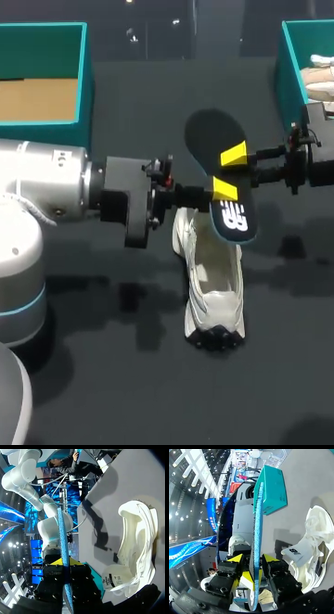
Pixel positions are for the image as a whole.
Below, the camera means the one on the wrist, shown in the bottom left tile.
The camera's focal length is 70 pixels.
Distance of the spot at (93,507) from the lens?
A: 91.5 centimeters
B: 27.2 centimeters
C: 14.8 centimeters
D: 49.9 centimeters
D: 49.9 centimeters
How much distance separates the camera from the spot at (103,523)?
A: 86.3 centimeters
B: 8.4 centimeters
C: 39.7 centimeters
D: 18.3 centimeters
C: 39.7 centimeters
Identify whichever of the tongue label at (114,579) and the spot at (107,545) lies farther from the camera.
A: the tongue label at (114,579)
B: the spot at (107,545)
B: the spot at (107,545)
